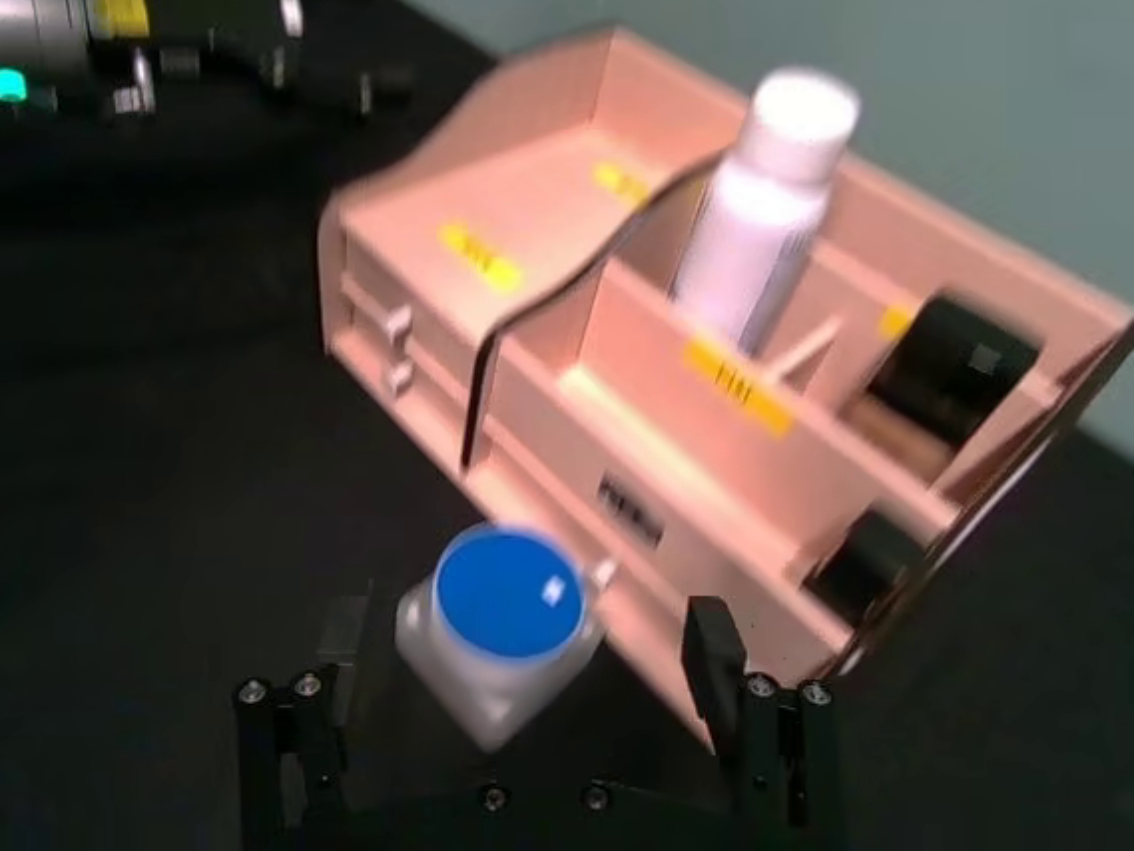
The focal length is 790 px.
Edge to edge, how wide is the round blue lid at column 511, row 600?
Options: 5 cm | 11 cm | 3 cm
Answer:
5 cm
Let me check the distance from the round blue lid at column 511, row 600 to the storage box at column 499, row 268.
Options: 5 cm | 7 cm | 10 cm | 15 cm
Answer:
15 cm
